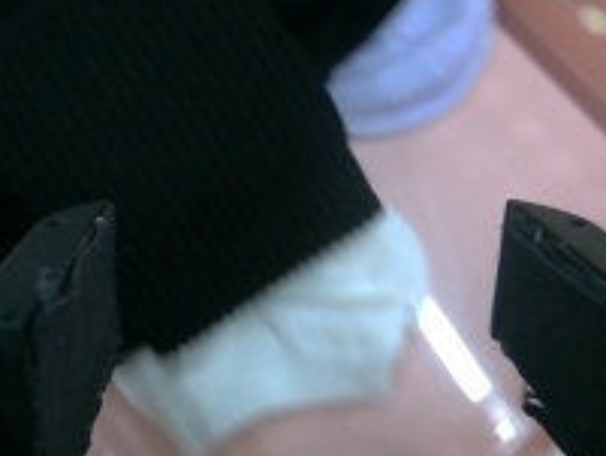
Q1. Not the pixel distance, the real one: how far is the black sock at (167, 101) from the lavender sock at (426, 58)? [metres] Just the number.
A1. 0.079

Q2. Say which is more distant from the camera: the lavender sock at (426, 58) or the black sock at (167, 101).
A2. lavender sock

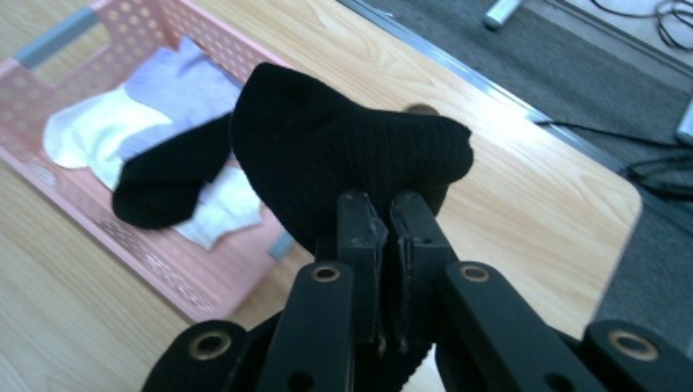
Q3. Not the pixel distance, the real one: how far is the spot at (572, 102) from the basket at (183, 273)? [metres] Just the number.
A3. 1.322

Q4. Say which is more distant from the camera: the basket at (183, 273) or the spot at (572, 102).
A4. spot at (572, 102)

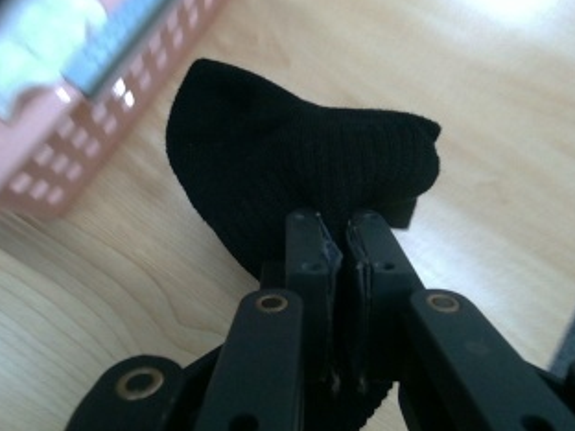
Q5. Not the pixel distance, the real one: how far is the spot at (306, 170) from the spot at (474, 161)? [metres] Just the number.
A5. 0.162

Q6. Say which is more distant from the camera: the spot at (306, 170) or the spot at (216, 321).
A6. spot at (216, 321)

